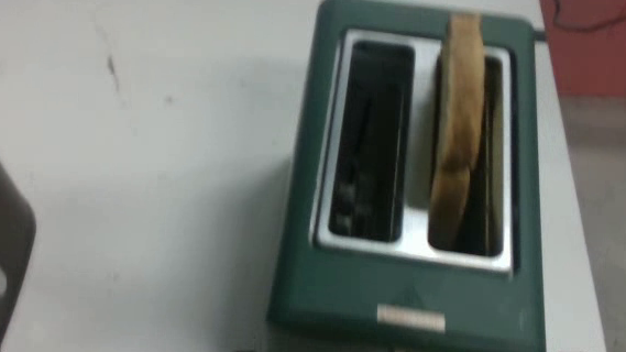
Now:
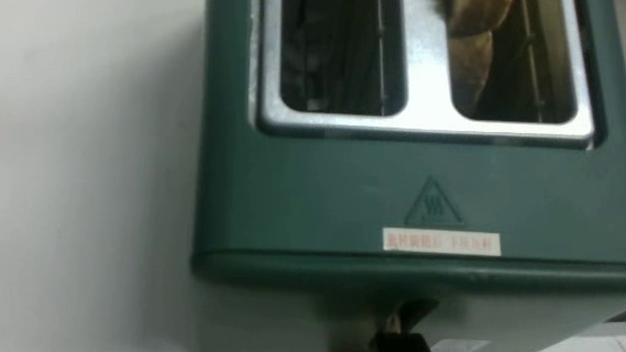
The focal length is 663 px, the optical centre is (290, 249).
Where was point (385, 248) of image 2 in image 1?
[378, 319]
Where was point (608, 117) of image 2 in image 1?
[522, 258]
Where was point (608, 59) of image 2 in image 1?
[527, 225]
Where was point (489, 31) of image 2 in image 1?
[453, 202]
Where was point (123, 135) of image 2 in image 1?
[220, 236]
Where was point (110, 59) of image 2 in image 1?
[217, 183]
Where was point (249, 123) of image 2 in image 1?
[308, 241]
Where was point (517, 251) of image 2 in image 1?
[455, 328]
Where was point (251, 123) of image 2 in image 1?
[309, 241]
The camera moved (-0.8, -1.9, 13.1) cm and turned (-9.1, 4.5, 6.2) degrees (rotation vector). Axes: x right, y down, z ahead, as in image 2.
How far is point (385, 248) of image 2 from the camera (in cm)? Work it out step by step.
Match in image 1: (378, 319)
Lens distortion: small
Without the rotation = (378, 319) rotated by (9.1, -4.5, -6.2) degrees = (327, 206)
Parallax in x = 327 - 385 = -58 px
Pixels from centre = 327 - 290 = 37 px
Depth = (focal length * move right - pixels from centre * move ahead) / parallax = (663 * (-0.8) - 37 * 13.1) / (-58) = (-530.4 - 484.7) / (-58) = -1015.1 / (-58) = 17.5 cm
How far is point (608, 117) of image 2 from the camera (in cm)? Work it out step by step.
Match in image 1: (522, 258)
Lens distortion: small
Without the rotation = (522, 258) rotated by (9.1, -4.5, -6.2) degrees = (462, 131)
Parallax in x = 462 - 608 = -146 px
Pixels from centre = 462 - 290 = 172 px
Depth = (focal length * move right - pixels from centre * move ahead) / parallax = (663 * (-0.8) - 172 * 13.1) / (-146) = (-530.4 - 2253.2) / (-146) = -2783.6 / (-146) = 19.1 cm
